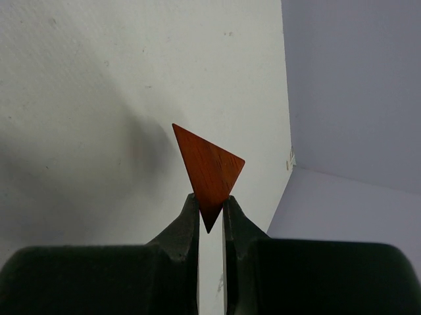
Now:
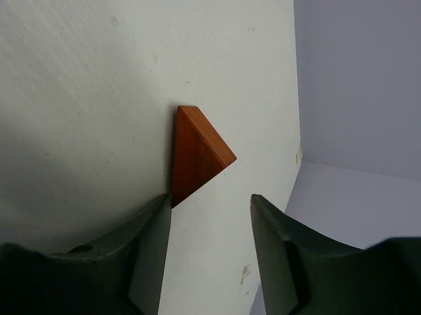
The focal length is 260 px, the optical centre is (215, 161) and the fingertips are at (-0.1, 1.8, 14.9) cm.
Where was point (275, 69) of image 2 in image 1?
[259, 74]
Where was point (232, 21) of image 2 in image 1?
[204, 25]
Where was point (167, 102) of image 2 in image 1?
[123, 106]
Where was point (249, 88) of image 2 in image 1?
[227, 93]
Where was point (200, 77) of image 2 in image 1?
[165, 81]
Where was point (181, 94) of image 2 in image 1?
[141, 98]
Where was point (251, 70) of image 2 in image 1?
[229, 75]
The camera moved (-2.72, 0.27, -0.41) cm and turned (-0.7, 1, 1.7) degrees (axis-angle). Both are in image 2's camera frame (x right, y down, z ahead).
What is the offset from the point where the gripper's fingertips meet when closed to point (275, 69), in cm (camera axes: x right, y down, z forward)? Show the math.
Match in image 1: (259, 74)
Lens distortion: small
Without the rotation = (259, 74) rotated by (0.7, -1, -1.7) degrees = (252, 69)
Disparity in x = 252 − 275 = -23 px
Pixels from centre = 252 − 215 = 37 px
Depth = (focal length × move right − pixels from centre × move ahead) ÷ disparity = (260 × (-2.72) − 37 × (-0.41)) ÷ (-23) = (-707.2 − (-15.17)) ÷ (-23) = -692.03 ÷ (-23) = 30.1 cm
Right of the camera ≈ 6.9 cm
Down from the camera ≈ -10.8 cm
From the fingertips = (right, down, depth) − fingertips = (6.9, -10.8, 30.1) − (-0.1, 1.8, 14.9) = (7.0, -12.6, 15.2) cm
Would the fingertips close on that exact spot? no
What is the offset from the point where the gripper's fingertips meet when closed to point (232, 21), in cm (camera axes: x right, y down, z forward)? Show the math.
Match in image 1: (204, 25)
Lens distortion: small
Without the rotation = (204, 25) rotated by (0.7, -1, -1.7) degrees = (195, 21)
Disparity in x = 195 − 232 = -37 px
Pixels from centre = 195 − 215 = -20 px
Depth = (focal length × move right − pixels from centre × move ahead) ÷ disparity = (260 × (-2.72) − (-20) × (-0.41)) ÷ (-37) = (-707.2 − 8.2) ÷ (-37) = -715.4 ÷ (-37) = 19.3 cm
Right of the camera ≈ 1.3 cm
Down from the camera ≈ -10.6 cm
From the fingertips = (right, down, depth) − fingertips = (1.3, -10.6, 19.3) − (-0.1, 1.8, 14.9) = (1.4, -12.4, 4.4) cm
Would the fingertips close on that exact spot? no
